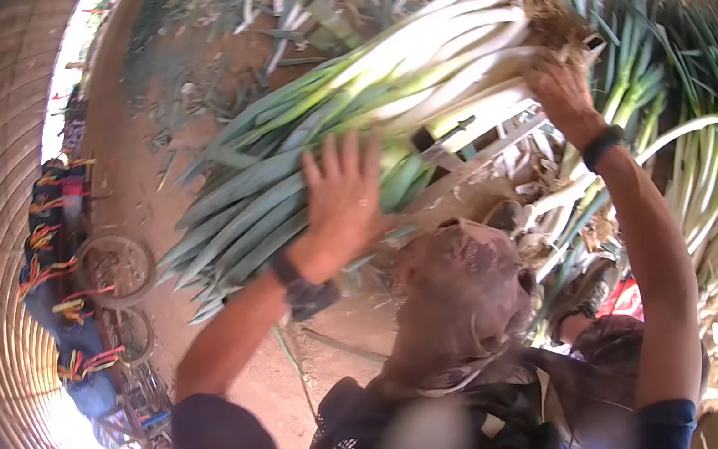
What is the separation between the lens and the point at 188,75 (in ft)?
3.903

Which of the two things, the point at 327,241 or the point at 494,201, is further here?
the point at 494,201

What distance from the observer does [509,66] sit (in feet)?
1.173

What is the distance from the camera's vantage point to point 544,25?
0.305 meters

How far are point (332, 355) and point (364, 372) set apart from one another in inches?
5.17

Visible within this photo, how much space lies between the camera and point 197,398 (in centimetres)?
39.2

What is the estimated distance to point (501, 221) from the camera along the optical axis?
0.603 meters

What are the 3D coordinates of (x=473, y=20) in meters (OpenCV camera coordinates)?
(0.204, -0.368, 0.374)

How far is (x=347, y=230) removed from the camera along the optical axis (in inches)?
12.55

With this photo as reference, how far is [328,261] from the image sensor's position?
11.93 inches

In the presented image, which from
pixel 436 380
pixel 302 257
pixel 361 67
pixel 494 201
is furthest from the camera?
pixel 494 201

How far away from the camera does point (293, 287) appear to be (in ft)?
0.933

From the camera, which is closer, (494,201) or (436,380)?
(436,380)

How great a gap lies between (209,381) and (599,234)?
2.658 ft

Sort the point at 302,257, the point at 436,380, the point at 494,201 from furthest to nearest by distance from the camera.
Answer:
the point at 494,201
the point at 436,380
the point at 302,257

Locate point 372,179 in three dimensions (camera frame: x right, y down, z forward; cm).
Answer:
(1.6, -5.6, 34.3)

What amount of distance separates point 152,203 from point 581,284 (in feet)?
7.457

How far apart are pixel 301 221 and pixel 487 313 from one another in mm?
256

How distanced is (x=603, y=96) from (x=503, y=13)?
360 mm

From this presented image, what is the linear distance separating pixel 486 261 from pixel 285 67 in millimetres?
993

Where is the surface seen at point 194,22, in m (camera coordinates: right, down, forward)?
(-1.065, -1.271, 1.192)

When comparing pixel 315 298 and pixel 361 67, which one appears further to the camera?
pixel 361 67

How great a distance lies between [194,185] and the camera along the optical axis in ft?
3.972
